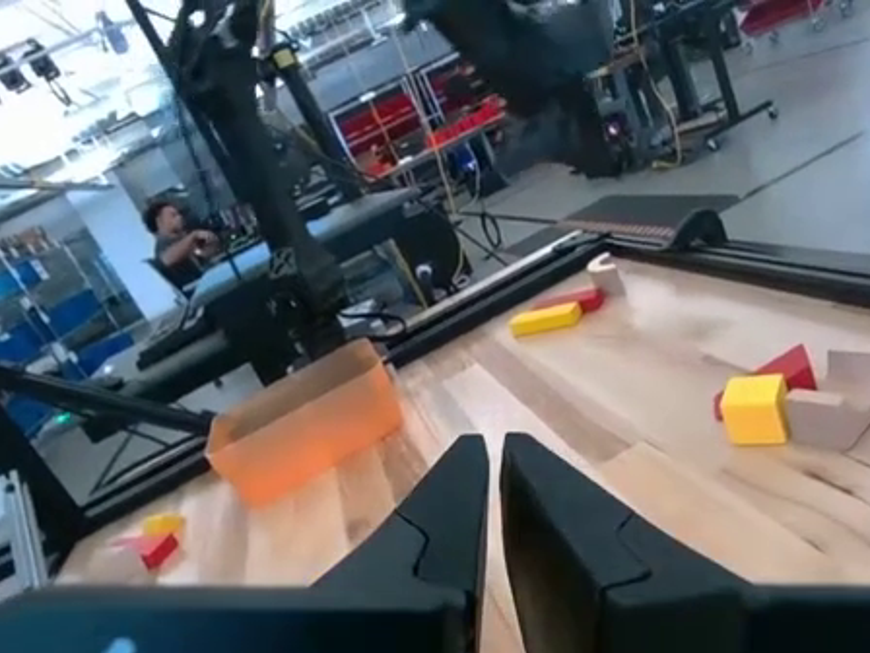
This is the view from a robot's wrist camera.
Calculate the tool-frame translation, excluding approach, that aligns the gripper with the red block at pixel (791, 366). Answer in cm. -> To line the gripper up with the red block at pixel (791, 366) in its own frame, it should move 20.7 centimeters to the right and 8.3 centimeters down.
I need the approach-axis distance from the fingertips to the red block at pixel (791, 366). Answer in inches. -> About 10.2 inches along the axis.
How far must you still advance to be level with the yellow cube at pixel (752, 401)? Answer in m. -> It's 0.232 meters.
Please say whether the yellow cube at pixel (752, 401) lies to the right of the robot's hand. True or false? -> True
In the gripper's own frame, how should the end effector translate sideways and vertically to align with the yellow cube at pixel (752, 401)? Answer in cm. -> It's 17.2 centimeters to the right and 9.4 centimeters down in the gripper's frame.
